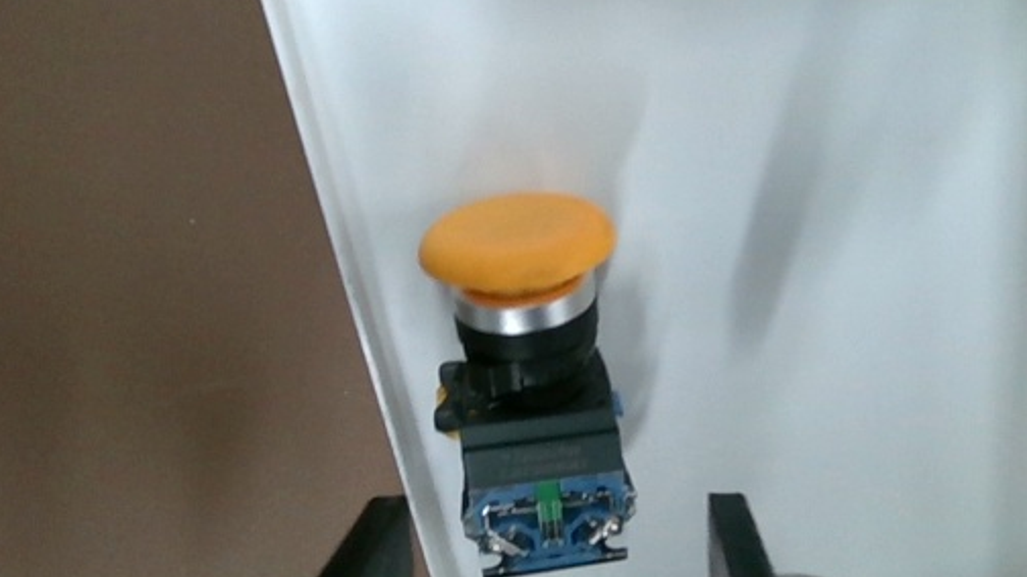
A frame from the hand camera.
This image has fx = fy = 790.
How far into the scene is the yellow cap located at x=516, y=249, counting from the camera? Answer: approximately 213mm
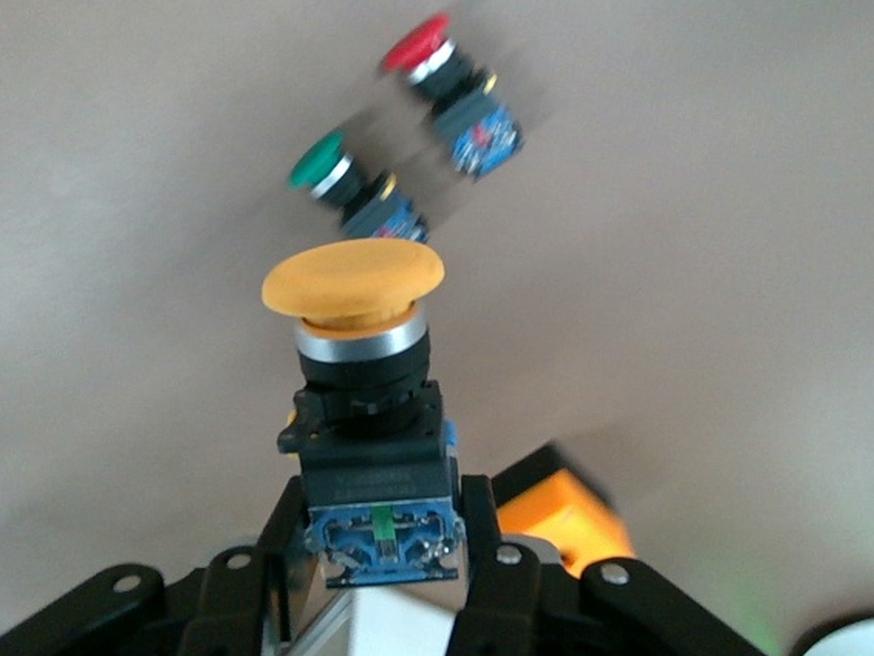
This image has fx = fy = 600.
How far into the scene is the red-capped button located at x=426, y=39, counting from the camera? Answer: approximately 288mm
